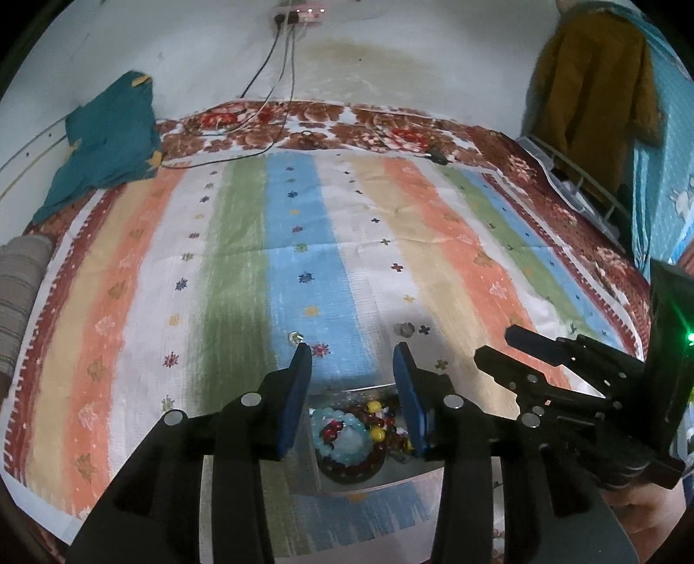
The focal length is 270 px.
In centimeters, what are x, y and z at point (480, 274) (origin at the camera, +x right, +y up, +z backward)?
(23.6, 2.1, -44.7)

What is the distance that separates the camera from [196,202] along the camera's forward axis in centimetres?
46.0

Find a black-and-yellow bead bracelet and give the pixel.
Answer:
(382,419)

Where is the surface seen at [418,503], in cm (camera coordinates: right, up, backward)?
(6.6, -21.5, -19.3)

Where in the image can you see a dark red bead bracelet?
[354, 471]

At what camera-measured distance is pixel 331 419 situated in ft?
0.791

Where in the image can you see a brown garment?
(594,78)

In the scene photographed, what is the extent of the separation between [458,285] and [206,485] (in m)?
0.440

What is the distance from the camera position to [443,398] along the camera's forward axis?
0.081m

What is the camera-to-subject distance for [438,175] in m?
0.714

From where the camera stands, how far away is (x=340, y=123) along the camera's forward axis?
2.638ft

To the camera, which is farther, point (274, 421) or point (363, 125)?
point (363, 125)

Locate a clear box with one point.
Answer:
(362, 387)

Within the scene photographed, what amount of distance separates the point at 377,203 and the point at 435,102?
0.767 metres

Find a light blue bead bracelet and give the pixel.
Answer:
[343,438]

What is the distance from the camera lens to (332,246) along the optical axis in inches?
16.97

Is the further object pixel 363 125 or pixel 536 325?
pixel 363 125

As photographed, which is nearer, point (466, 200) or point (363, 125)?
point (466, 200)

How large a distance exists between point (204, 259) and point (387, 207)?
0.368 metres

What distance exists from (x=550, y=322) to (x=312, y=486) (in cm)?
47.4

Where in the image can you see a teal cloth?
[109,143]

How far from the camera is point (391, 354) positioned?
32.1 cm

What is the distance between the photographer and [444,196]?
2.044 ft
